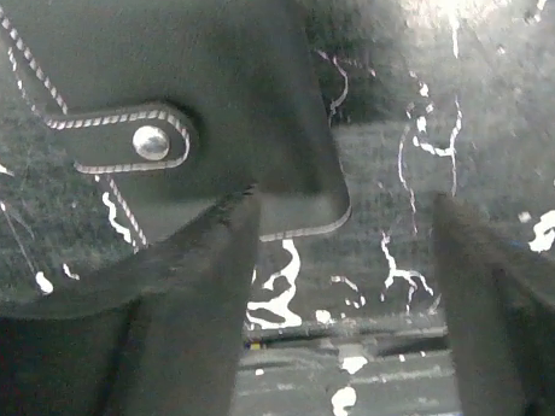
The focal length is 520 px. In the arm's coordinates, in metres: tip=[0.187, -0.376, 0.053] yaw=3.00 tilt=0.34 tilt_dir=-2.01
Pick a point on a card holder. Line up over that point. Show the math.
Card holder: pixel (138, 4)
Spot straight below the gripper: (337, 162)
Gap right in the picture ≈ -0.048 m
Gap up in the picture ≈ 0.055 m
Picture right, in the arm's axes = (cos(yaw), sin(yaw)) = (cos(3.00), sin(3.00)) = (-0.990, 0.141)
Picture up, in the arm's axes = (-sin(yaw), cos(yaw)) = (-0.141, -0.990)
Move = gap right * picture right + gap up * picture up = -0.048 * (-0.990, 0.141) + 0.055 * (-0.141, -0.990) = (0.040, -0.061) m
New position = tip + move = (0.187, -0.376) + (0.040, -0.061) = (0.227, -0.437) m
Length of the move = sqrt(0.040^2 + (-0.061)^2) = 0.073 m
Lined up before the move (within 0.02 m)? 0.073 >= 0.02, so no
